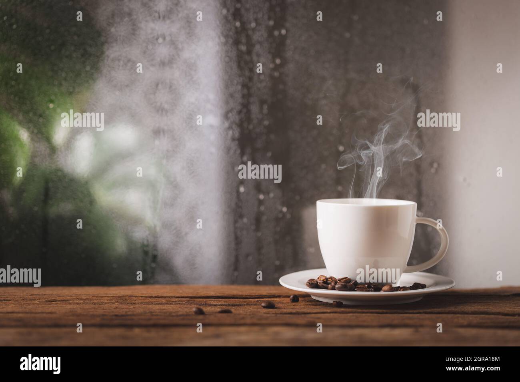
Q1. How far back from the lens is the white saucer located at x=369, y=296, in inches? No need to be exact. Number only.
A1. 22

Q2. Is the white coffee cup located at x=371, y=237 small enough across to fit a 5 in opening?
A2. yes

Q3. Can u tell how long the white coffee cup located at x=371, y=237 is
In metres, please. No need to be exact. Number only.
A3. 0.11

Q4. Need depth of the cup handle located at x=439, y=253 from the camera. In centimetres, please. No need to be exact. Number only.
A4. 61

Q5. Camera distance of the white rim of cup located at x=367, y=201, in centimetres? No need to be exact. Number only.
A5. 65

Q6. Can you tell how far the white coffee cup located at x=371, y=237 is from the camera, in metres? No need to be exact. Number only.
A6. 0.58

